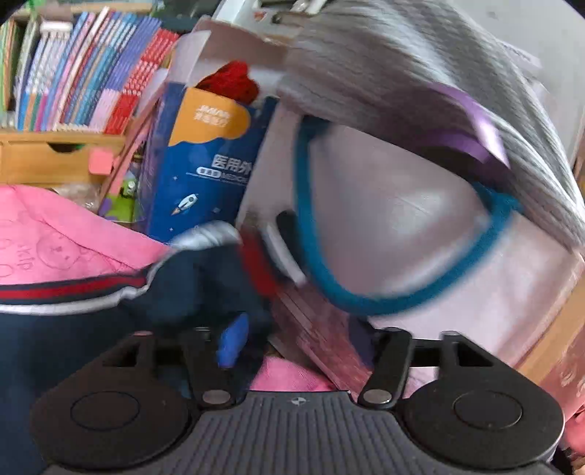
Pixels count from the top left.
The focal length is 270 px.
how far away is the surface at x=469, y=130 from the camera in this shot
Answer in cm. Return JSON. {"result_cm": 10.6}
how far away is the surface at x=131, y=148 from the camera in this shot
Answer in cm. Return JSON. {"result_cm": 27.9}
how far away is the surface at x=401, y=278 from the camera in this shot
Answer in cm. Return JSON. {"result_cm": 15.4}
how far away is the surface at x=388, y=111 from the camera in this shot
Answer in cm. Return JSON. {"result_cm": 14.3}
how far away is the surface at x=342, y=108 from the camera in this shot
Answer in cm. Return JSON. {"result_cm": 16.2}
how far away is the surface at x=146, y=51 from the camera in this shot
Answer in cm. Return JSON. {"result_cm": 31.9}
